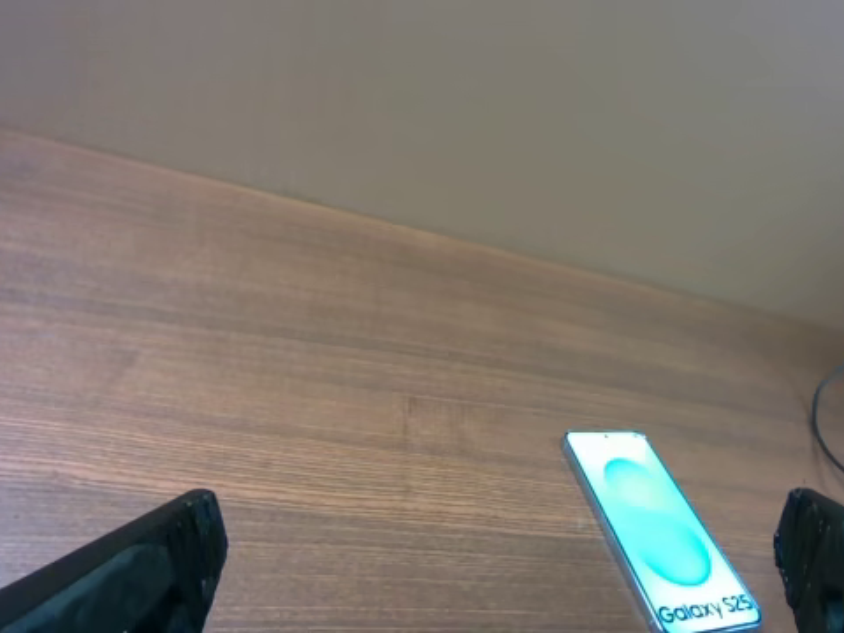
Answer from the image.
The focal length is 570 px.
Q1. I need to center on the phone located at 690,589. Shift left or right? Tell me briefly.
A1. To grasp the phone located at 690,589, the jaws have to slide right.

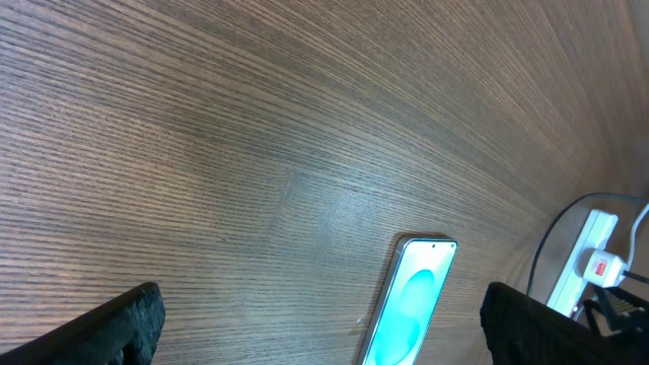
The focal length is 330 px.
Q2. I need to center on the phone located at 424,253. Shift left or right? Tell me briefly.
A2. To grasp the phone located at 424,253, the jaws have to slide right.

